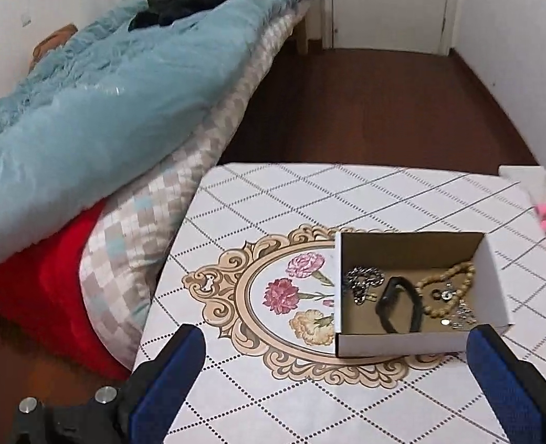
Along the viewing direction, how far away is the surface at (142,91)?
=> 501mm.
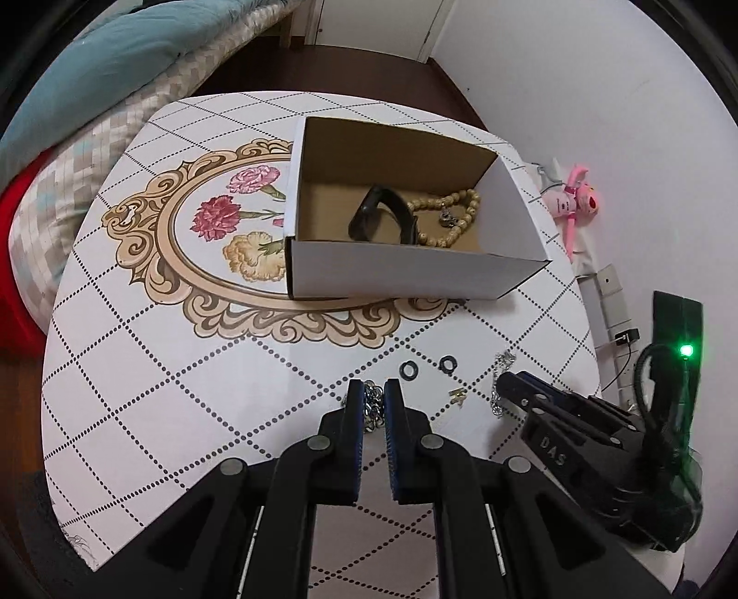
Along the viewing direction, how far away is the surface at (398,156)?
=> 215mm.
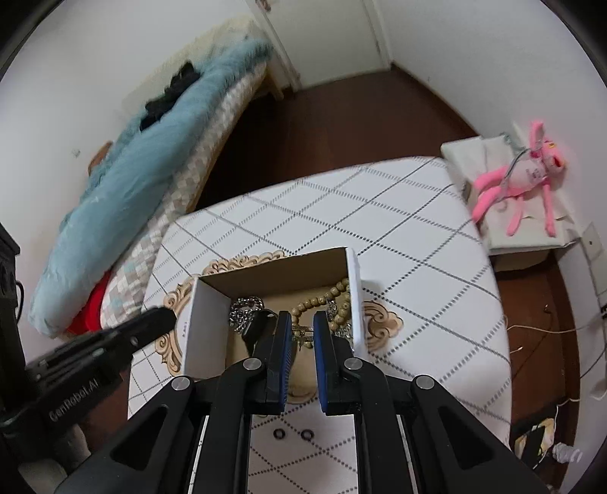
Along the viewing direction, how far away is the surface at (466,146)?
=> 558mm.
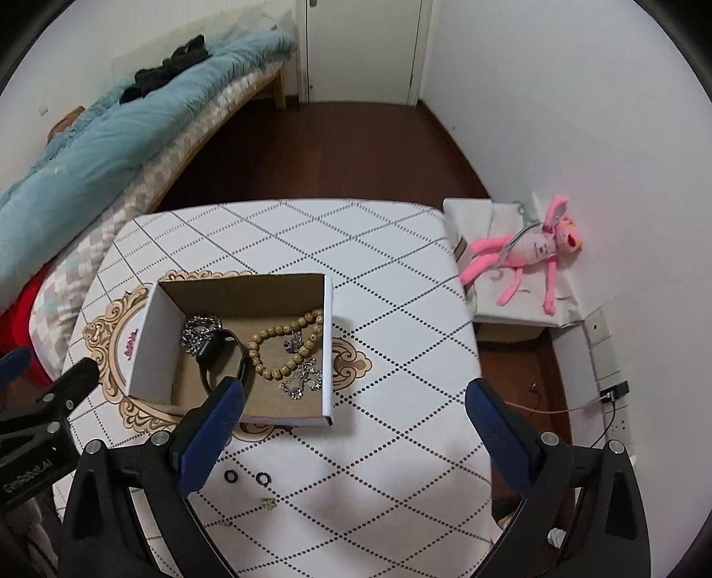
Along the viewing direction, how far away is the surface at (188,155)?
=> 594mm.
